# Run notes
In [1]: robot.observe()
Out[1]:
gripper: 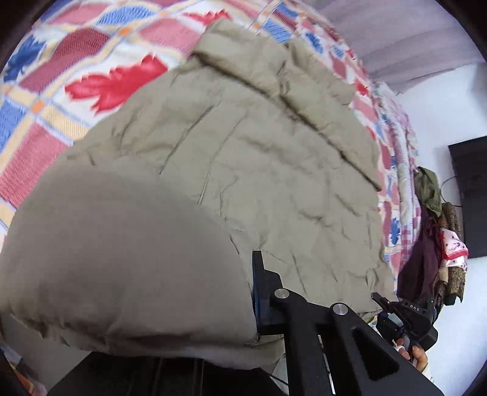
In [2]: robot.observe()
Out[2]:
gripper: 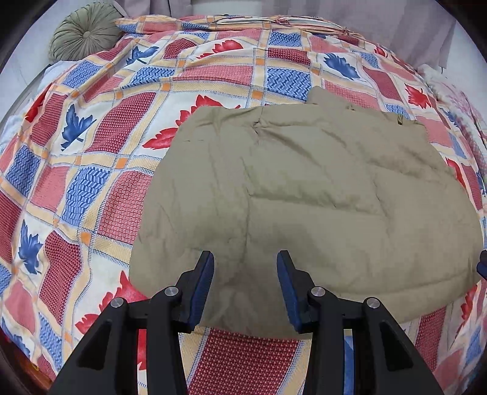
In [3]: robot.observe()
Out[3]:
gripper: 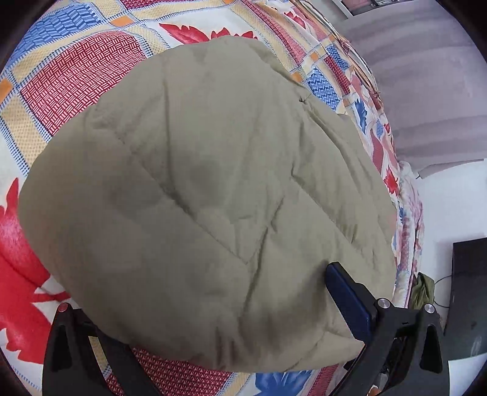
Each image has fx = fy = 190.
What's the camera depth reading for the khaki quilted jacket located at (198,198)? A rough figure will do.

8 centimeters

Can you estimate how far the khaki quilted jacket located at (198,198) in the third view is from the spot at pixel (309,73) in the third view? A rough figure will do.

31 centimeters

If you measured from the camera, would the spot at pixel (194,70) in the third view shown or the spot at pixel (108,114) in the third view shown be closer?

the spot at pixel (108,114) in the third view shown

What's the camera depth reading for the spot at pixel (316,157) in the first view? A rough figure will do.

30 centimeters

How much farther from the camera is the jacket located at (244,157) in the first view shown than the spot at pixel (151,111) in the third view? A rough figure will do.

13 centimeters

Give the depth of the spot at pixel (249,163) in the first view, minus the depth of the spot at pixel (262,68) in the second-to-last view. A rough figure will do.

-11 centimeters

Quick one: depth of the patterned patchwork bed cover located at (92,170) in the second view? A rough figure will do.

22 centimeters

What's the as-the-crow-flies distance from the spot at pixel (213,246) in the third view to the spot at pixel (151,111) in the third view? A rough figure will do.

7 centimeters

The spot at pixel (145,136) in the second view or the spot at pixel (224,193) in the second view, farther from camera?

the spot at pixel (145,136) in the second view

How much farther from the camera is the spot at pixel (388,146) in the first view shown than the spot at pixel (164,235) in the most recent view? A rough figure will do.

56 centimeters

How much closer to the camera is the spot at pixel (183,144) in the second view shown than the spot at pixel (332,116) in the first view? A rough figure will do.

12 centimeters

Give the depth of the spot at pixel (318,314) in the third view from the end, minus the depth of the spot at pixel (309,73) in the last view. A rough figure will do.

-18 centimeters

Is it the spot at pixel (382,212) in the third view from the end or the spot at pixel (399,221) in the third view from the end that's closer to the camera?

the spot at pixel (382,212) in the third view from the end

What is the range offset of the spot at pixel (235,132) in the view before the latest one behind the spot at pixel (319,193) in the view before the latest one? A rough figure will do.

6 centimeters

